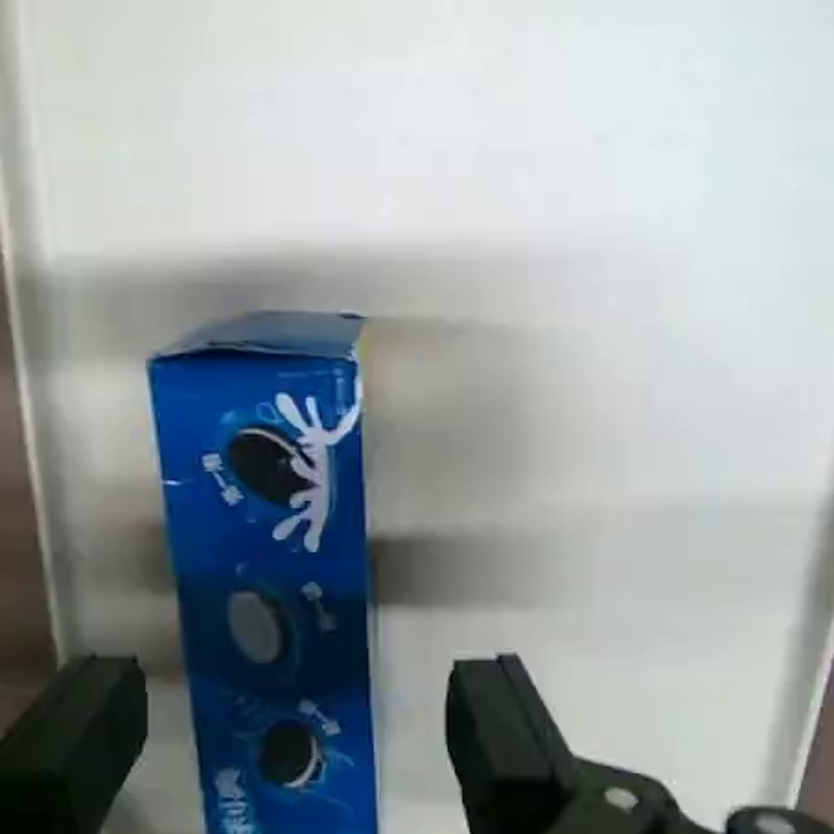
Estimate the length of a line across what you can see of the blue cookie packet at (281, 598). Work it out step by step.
Actual size: about 5.1 cm
Endpoints: (179, 602), (369, 595)
Apparent size = sqrt((369 - 179)^2 + (602 - 595)^2) = 190 px
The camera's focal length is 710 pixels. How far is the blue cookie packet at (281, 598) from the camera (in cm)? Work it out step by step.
Depth = focal length * actual size / apparent size = 710 * 5.1 / 190 = 19.1 cm
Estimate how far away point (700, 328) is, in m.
0.21
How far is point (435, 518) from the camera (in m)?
0.24
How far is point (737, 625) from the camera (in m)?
0.24
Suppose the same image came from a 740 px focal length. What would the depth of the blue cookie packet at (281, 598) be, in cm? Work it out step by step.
Depth = focal length * actual size / apparent size = 740 * 5.1 / 190 = 19.9 cm
